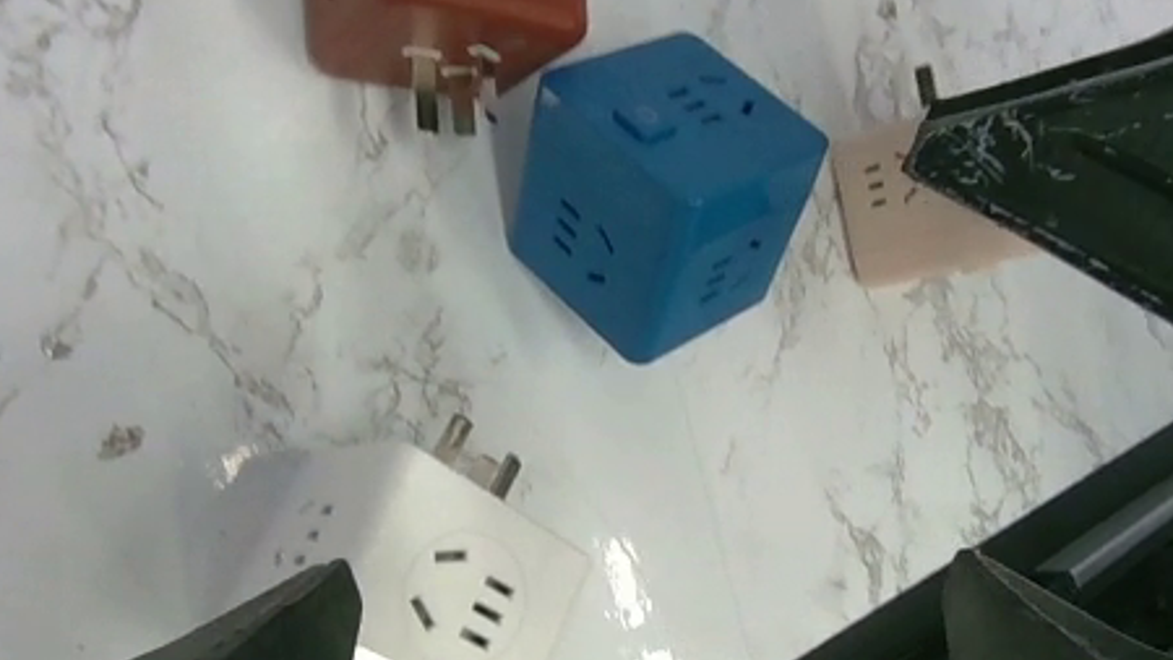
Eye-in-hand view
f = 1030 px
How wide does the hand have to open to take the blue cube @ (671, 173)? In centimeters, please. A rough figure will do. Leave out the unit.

8

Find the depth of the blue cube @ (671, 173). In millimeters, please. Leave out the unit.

246

